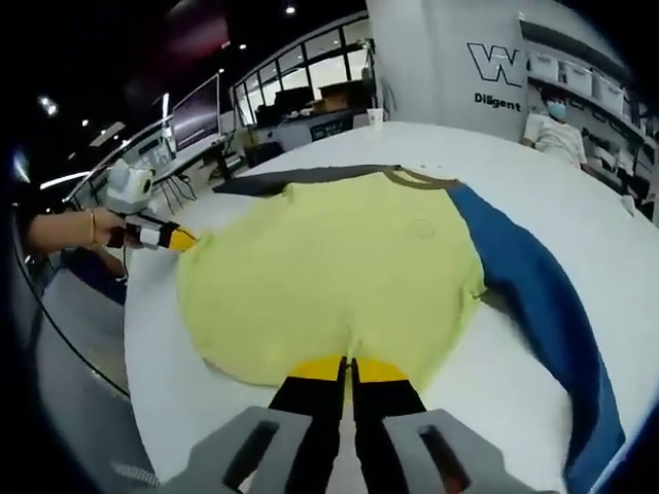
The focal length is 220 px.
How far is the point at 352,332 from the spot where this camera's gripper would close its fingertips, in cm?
2.2

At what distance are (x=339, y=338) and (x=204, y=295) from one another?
0.163 metres

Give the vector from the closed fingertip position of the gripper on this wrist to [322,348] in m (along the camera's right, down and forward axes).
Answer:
(-0.023, 0.010, 0.018)

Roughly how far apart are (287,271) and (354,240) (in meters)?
0.076

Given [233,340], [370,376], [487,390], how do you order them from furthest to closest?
[233,340], [487,390], [370,376]

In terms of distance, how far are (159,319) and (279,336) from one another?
0.680 ft

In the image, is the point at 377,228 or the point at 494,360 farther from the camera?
the point at 377,228

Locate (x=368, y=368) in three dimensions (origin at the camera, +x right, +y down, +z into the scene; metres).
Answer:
(0.013, 0.052, 0.091)

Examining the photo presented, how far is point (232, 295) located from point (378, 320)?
14.5 cm

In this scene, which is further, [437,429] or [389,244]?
[389,244]

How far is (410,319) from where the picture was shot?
6.03 inches

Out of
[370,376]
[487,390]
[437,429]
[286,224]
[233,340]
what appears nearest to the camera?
[437,429]

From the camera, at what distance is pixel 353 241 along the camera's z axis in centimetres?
22.6

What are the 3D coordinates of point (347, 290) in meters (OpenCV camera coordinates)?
(0.007, 0.028, 0.182)

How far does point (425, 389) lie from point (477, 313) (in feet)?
0.265

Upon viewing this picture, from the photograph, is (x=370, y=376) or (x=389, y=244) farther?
(x=389, y=244)

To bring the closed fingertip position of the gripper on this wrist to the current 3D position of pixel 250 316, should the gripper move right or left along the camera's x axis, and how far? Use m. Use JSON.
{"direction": "left", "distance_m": 0.091}

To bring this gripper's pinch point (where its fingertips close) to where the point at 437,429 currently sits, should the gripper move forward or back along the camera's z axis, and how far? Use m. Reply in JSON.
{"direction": "back", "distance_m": 0.082}

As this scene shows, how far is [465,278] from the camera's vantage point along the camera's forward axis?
170mm

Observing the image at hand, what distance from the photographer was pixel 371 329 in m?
0.150

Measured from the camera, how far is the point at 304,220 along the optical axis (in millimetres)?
270

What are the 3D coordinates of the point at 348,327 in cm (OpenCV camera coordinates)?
(0.7, 5.2, 15.4)

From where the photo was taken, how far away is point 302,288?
193 mm

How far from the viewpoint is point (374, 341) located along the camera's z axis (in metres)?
0.144

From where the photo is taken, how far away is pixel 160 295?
251mm

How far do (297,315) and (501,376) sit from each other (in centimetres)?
18.4

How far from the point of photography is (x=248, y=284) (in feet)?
0.685
